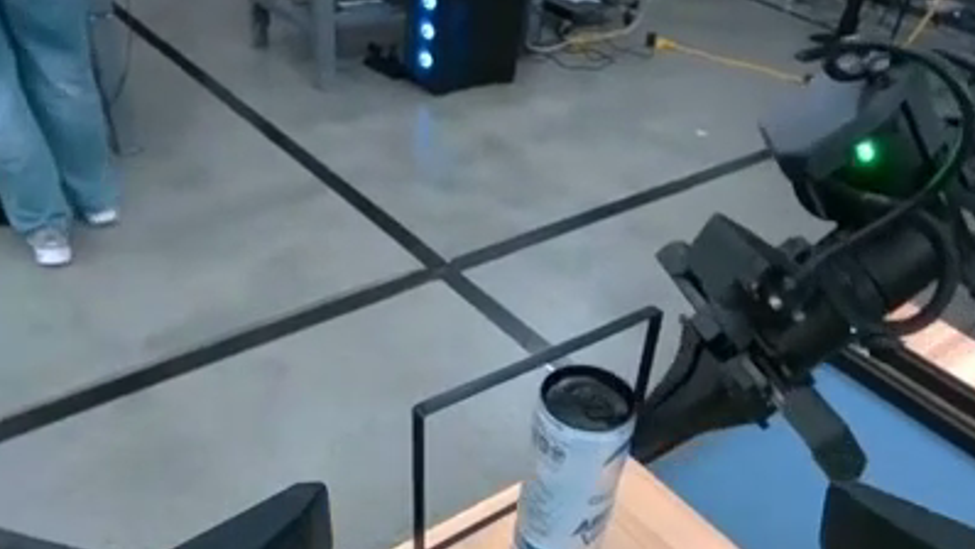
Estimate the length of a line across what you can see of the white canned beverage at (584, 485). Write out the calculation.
True span ~ 5.3 cm
Edges: (532, 475), (616, 492)
Span in pixels = sqrt((616 - 532)**2 + (492 - 475)**2) = 86 px
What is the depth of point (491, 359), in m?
1.979
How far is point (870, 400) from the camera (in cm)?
82.4
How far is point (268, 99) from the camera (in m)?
3.064
